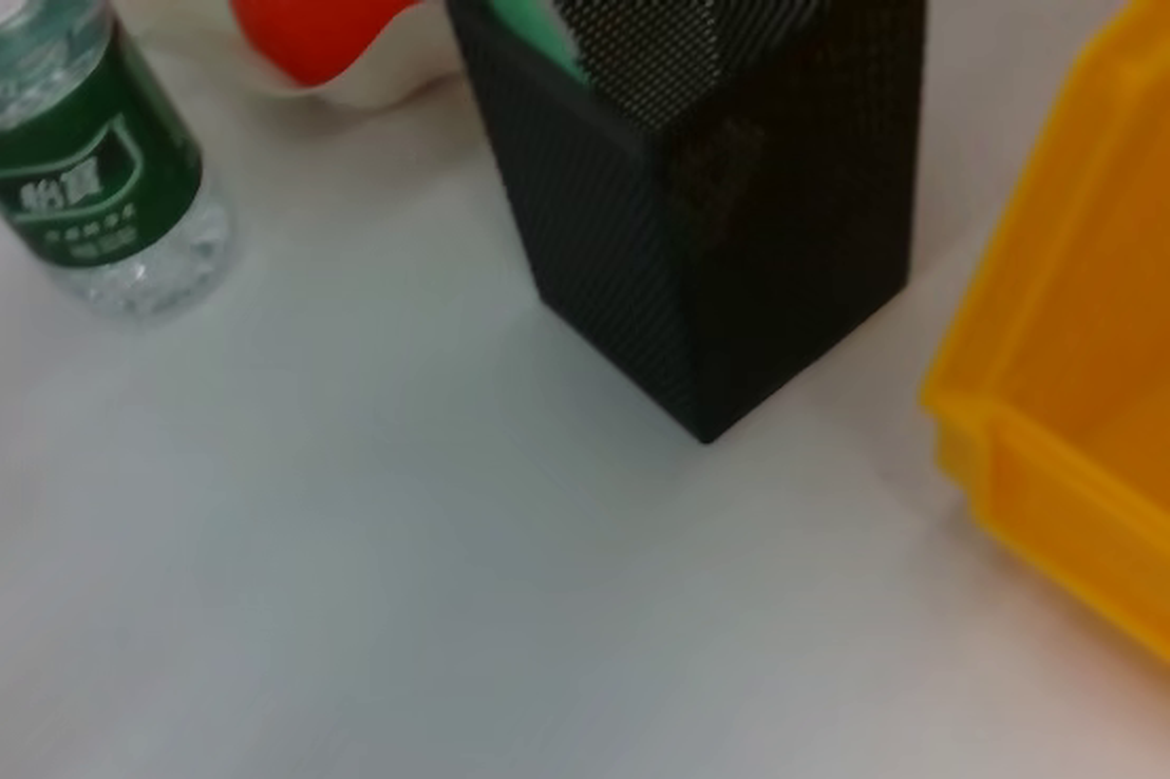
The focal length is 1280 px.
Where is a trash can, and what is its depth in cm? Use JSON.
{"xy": [1076, 465], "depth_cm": 23.6}
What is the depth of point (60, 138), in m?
0.327
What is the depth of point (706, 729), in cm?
29.1
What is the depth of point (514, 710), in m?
0.304
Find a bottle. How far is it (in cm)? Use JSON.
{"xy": [62, 161], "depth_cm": 33.2}
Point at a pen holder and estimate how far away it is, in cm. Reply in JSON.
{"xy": [727, 210], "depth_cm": 26.1}
